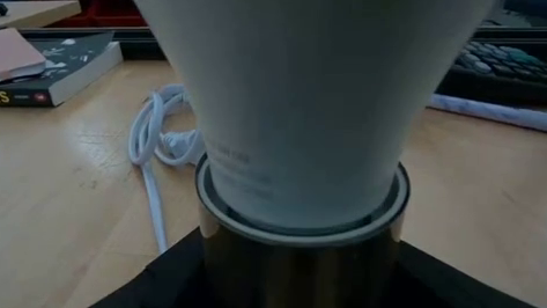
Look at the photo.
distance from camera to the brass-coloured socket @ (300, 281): 66 mm
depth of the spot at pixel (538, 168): 215 mm
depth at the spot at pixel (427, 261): 80 mm
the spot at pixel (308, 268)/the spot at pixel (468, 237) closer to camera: the spot at pixel (308, 268)
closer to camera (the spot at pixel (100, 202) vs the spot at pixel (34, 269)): the spot at pixel (34, 269)
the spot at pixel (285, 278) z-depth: 66 mm
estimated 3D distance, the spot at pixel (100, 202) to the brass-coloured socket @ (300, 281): 152 mm
